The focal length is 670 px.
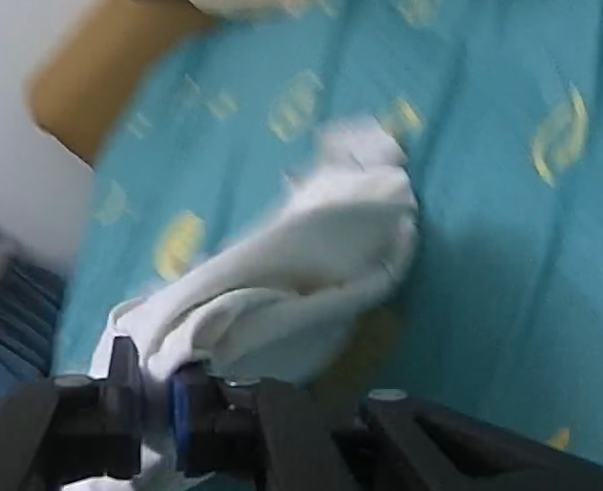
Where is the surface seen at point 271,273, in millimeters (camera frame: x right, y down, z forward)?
(-7, 7, 171)

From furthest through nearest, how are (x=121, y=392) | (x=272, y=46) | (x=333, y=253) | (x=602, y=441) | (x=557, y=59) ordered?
(x=272, y=46)
(x=557, y=59)
(x=602, y=441)
(x=333, y=253)
(x=121, y=392)

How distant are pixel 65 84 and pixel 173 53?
22.8 cm

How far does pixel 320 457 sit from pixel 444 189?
1.290 ft

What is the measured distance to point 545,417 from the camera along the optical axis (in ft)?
0.969

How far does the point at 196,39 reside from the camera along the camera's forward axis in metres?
1.140

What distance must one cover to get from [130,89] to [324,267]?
1.092 meters

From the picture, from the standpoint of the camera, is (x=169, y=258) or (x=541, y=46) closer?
(x=541, y=46)

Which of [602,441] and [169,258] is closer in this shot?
[602,441]

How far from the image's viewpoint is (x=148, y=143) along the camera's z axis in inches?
38.68

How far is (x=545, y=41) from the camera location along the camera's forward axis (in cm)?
47.0

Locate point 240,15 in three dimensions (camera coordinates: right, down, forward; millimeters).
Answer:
(-86, -348, 978)

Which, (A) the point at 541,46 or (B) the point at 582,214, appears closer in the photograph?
(B) the point at 582,214

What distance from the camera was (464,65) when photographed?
537 mm

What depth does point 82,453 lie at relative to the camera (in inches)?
3.48

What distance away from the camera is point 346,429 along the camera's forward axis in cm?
8.9

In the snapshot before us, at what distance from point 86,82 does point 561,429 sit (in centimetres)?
110.5

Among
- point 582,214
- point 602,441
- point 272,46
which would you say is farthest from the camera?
point 272,46

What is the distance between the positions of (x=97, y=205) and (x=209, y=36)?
1.166 ft

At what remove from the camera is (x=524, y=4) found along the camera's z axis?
1.688 ft

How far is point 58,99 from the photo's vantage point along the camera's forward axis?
3.937 feet

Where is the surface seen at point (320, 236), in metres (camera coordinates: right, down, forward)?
(0.005, -0.003, 0.182)

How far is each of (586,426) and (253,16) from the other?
844 millimetres
